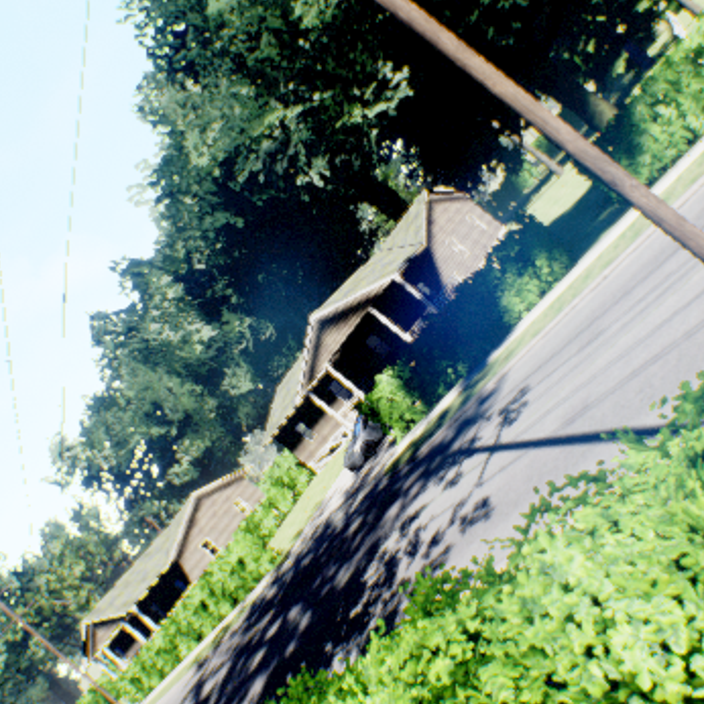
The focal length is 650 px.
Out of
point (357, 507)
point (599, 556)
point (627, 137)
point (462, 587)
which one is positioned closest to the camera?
point (599, 556)

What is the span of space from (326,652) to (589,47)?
42.1m

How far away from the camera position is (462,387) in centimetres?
2118

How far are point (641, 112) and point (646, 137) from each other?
70 centimetres

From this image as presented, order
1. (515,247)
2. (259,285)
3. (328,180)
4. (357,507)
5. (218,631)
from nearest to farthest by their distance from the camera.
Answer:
1. (515,247)
2. (357,507)
3. (218,631)
4. (328,180)
5. (259,285)

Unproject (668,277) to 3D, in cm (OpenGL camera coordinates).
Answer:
(564, 136, -1149)

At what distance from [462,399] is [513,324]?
3.73 meters

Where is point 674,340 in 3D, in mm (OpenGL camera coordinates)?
(4674, 189, -9398)

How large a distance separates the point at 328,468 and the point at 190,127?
112ft

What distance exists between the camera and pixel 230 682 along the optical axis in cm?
2119

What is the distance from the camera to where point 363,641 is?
1247 centimetres

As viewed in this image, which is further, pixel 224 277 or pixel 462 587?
pixel 224 277

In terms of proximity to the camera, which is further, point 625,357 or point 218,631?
point 218,631

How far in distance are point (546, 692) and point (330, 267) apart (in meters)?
59.1

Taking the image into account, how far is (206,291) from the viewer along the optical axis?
6051 centimetres

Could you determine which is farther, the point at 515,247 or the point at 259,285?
the point at 259,285

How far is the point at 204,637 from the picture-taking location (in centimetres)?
3759

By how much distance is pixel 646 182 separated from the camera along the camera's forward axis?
689 inches

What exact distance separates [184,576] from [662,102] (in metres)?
48.5

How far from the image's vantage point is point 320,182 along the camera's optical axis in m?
48.6

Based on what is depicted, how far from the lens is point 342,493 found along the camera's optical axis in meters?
29.6

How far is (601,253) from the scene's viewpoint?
1710 centimetres

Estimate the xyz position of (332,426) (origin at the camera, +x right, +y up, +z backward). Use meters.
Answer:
(-1.39, -5.12, -46.71)
